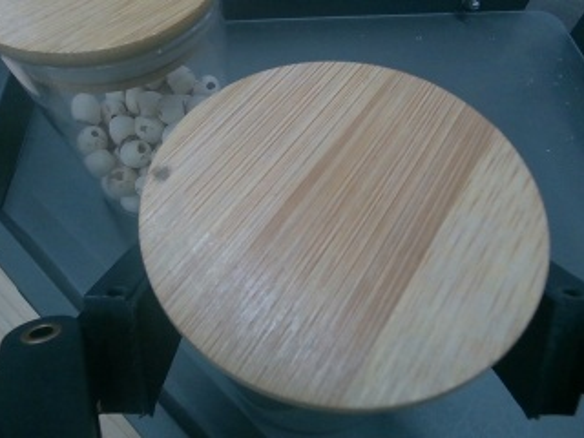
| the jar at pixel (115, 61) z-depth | 4 in |
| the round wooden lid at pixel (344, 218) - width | 2 in |
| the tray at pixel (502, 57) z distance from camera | 8 in |
